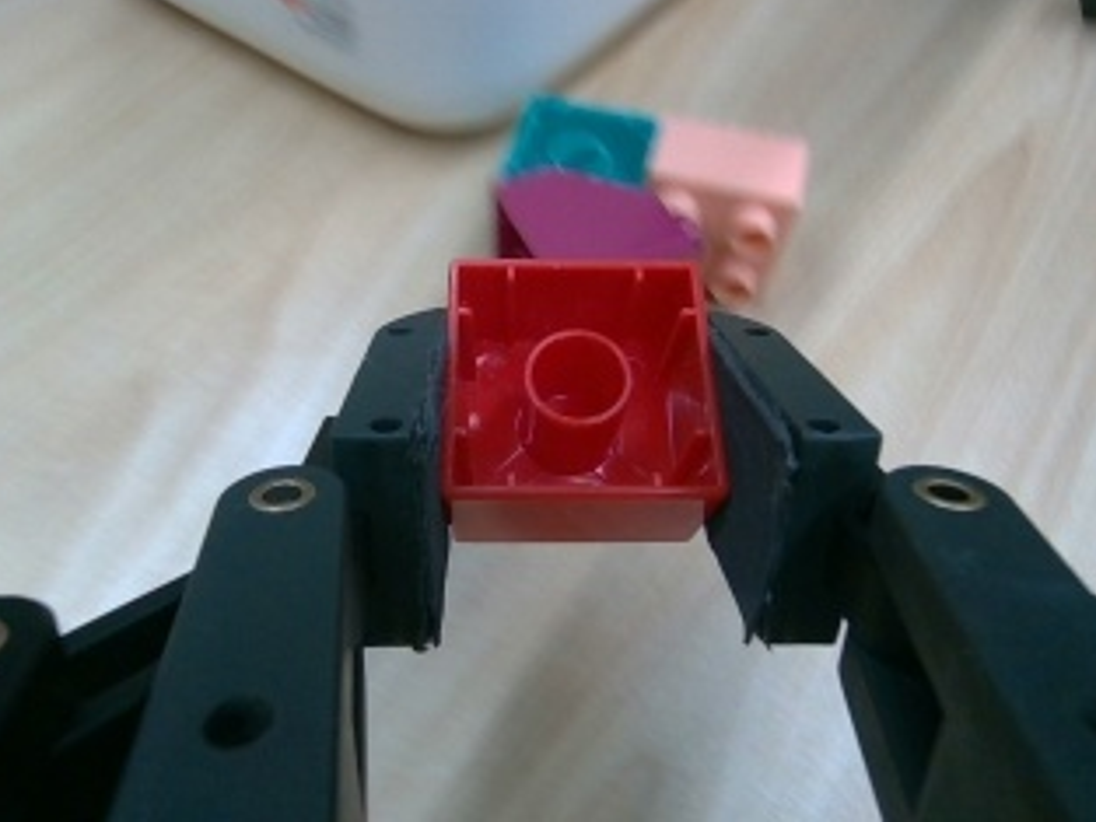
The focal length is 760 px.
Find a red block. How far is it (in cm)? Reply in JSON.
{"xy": [583, 459], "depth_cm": 10.3}
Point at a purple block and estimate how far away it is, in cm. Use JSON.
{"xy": [572, 218], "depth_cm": 14.8}
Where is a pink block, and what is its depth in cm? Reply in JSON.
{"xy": [730, 173], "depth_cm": 15.5}
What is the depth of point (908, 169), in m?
0.201
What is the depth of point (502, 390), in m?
0.112
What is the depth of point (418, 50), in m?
0.176
